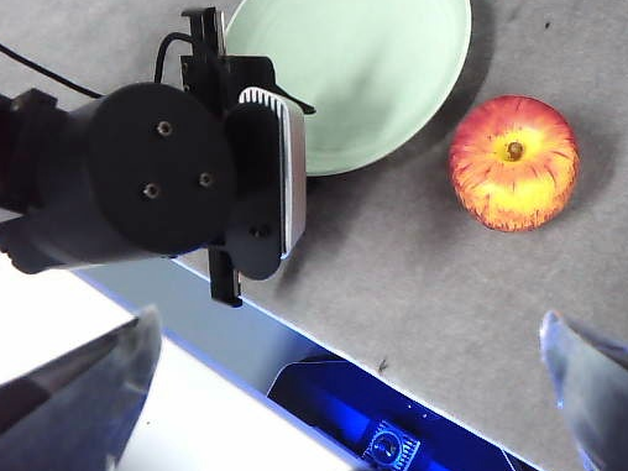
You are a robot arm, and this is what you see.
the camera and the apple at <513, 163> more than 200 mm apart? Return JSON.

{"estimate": true}

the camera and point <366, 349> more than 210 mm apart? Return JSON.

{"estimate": true}

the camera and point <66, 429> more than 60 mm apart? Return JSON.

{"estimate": true}

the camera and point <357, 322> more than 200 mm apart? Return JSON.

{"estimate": true}

